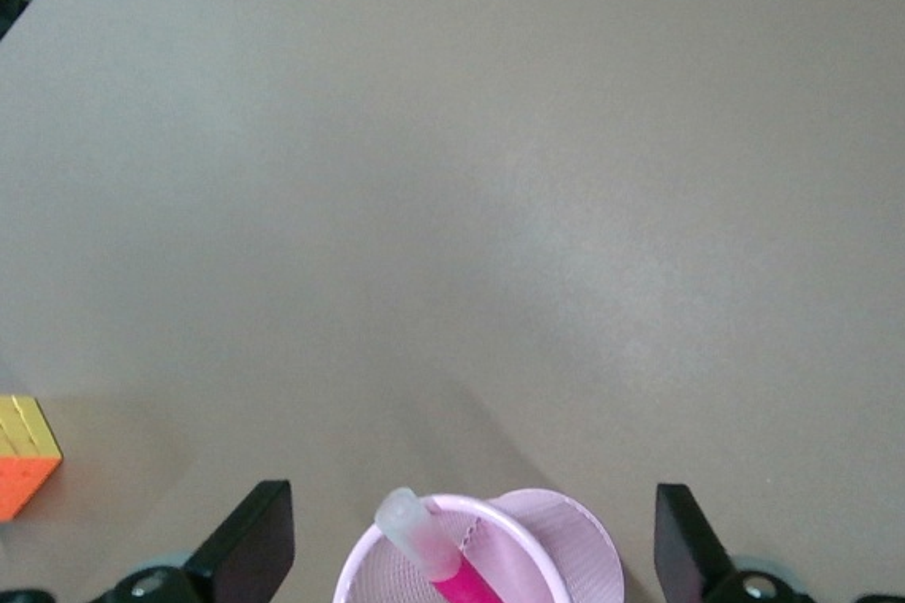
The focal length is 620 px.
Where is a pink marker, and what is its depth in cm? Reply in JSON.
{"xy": [404, 518], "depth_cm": 19.6}
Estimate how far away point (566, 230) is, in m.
0.320
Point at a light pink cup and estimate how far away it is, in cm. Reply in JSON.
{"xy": [537, 546], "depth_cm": 19.8}
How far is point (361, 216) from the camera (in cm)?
36.9
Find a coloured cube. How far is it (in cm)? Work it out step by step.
Position in the image: (29, 454)
Edges: (30, 397), (30, 497)
Size in pixels = 497 − 397 = 100 px
Actual size ≈ 6.8 cm
Distance = focal length × actual size / size in pixels = 620 × 6.8 / 100 = 42.2 cm
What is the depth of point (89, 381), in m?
0.422
